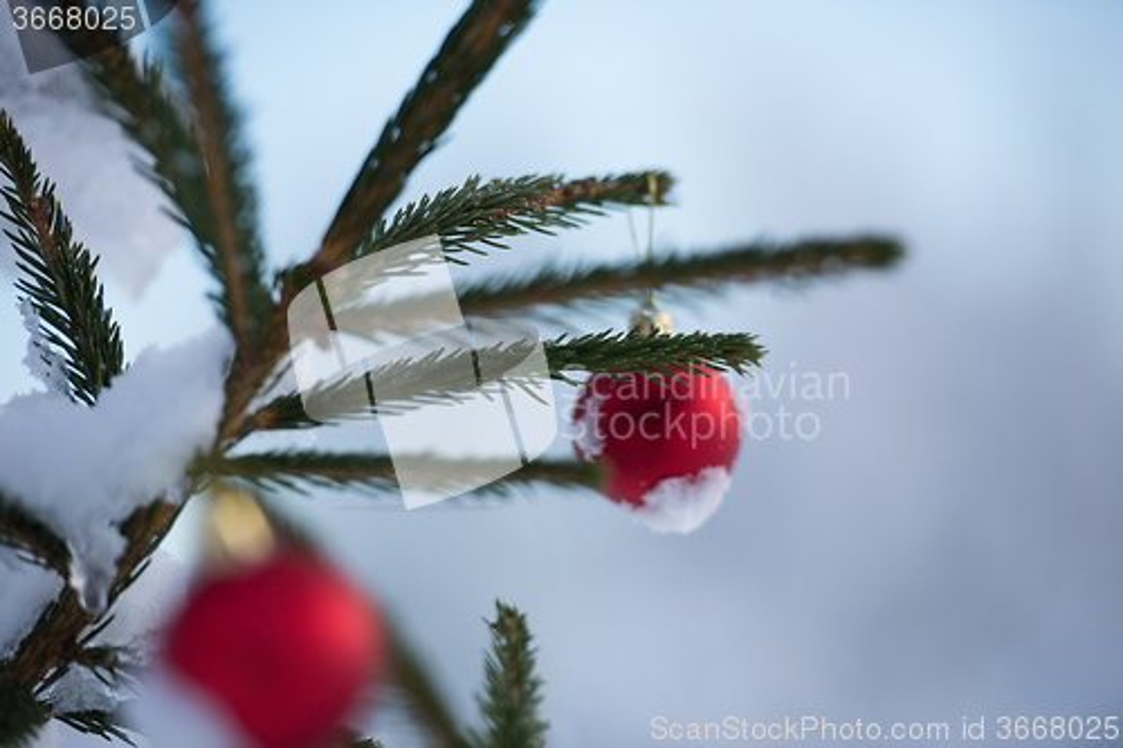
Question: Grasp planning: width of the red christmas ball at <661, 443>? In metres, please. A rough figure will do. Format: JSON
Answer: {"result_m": 0.06}

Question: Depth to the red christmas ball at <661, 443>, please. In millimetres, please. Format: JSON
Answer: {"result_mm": 298}

